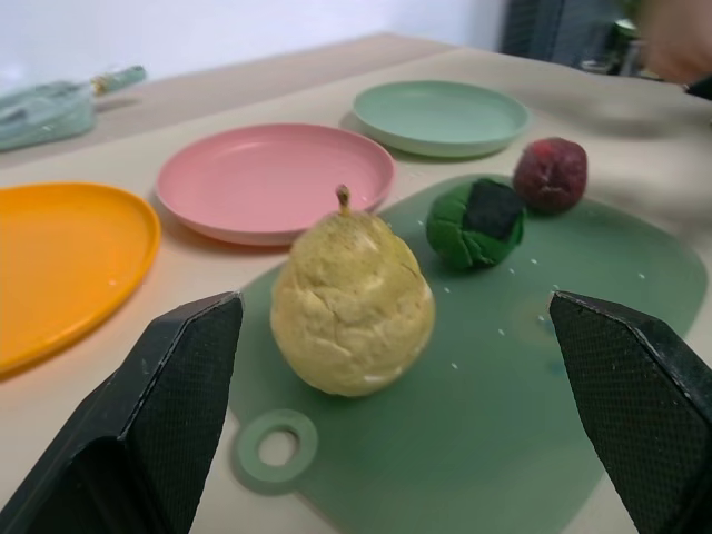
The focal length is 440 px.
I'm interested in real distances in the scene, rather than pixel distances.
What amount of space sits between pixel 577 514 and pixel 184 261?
10.20 inches

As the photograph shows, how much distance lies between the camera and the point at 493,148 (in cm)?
42.3

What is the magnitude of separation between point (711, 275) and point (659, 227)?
0.057 meters

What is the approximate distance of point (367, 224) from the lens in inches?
6.98

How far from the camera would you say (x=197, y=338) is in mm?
76

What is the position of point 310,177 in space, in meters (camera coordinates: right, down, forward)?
(-0.039, -0.081, 0.384)

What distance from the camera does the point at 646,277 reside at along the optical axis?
11.06 inches

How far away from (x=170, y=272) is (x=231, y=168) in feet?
0.459

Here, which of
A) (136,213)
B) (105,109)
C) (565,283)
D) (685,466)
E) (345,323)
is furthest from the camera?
(105,109)

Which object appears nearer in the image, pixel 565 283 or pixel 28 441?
pixel 28 441

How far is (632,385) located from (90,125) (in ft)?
1.854

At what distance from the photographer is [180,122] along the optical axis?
19.91 inches

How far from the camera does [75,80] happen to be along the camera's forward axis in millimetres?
569

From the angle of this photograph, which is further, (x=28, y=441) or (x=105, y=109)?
(x=105, y=109)

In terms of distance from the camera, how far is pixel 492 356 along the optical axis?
0.747 feet

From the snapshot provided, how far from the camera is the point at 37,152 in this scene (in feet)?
1.440

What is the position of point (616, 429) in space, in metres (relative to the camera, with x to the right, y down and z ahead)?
(0.046, 0.028, 0.077)

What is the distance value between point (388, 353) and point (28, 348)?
18.5cm

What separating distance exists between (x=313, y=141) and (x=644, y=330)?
387mm

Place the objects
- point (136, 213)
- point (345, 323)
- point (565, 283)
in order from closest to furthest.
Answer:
point (345, 323)
point (565, 283)
point (136, 213)

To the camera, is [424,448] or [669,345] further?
[424,448]

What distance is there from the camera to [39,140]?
1.488 feet

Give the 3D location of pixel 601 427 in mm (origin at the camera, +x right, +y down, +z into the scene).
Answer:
(46, 30, 82)
